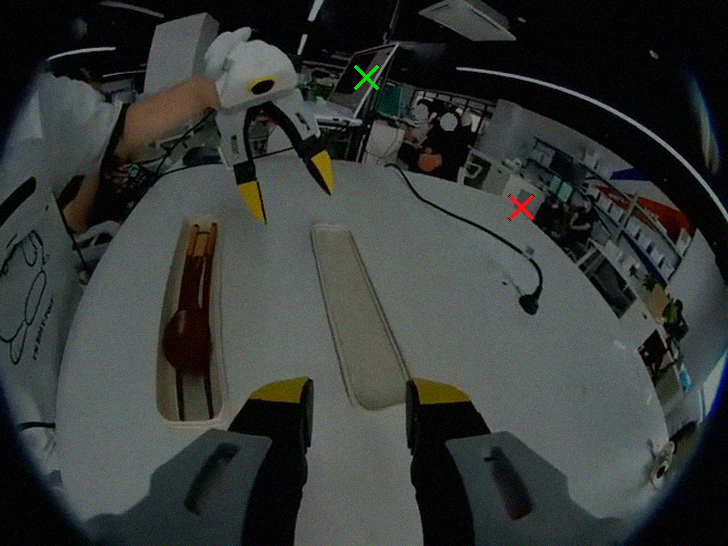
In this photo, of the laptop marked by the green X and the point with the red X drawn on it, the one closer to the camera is the laptop marked by the green X.
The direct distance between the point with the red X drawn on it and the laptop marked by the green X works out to 340 centimetres.
